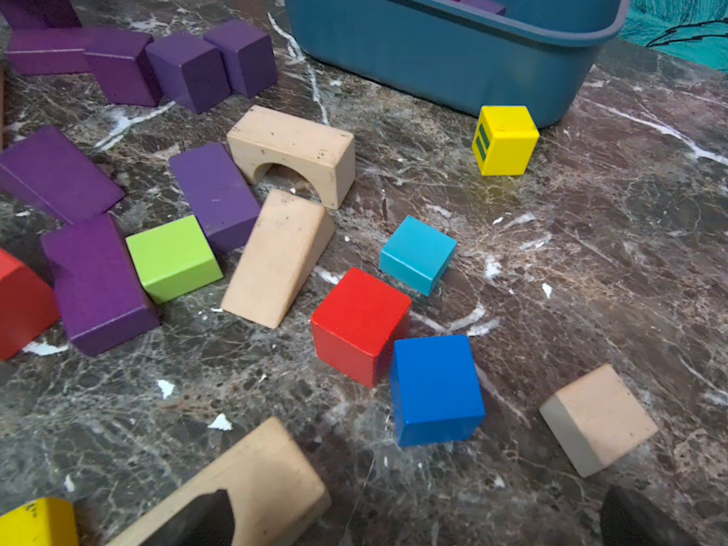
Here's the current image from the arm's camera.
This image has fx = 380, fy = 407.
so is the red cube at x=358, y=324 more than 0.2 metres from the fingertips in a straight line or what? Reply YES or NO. NO
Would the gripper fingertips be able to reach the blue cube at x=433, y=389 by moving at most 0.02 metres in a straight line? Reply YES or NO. NO
